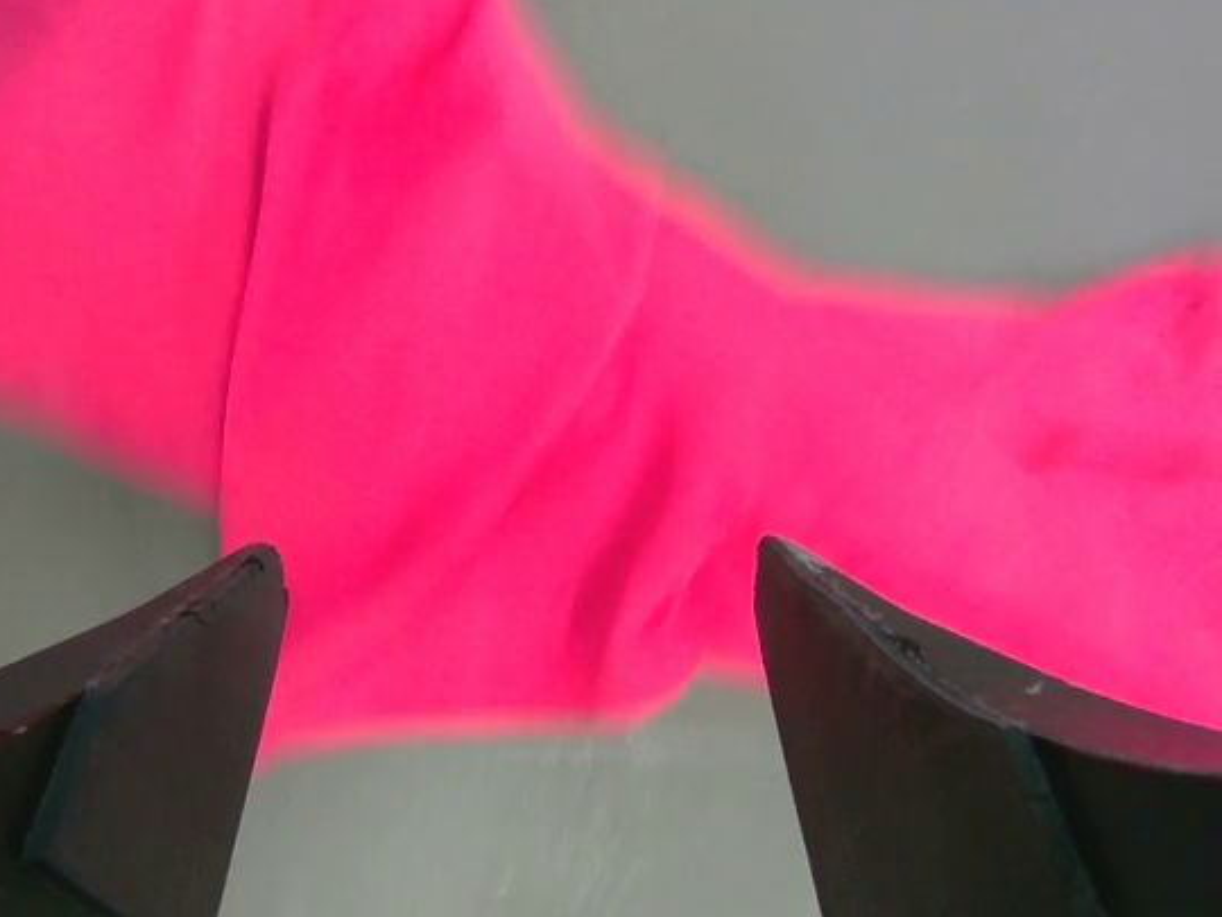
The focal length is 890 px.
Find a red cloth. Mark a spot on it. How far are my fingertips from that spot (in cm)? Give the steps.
Where the fingertips would meet: pixel (515, 561), depth ≈ 14.9 cm
Red cloth: pixel (455, 356), depth ≈ 28.0 cm
Forward = object depth − fingertip depth = 28.0 − 14.9 = 13.1 cm
Right of the fingertips ≈ -1.8 cm
Down from the fingertips ≈ -4.8 cm
Straight-line distance = √(forward² + right² + down²) = √(13.1² + (-1.8)² + (-4.8)²) = 14.1 cm
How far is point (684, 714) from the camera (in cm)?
29.3
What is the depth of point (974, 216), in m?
0.348
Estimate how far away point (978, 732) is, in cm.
7.4
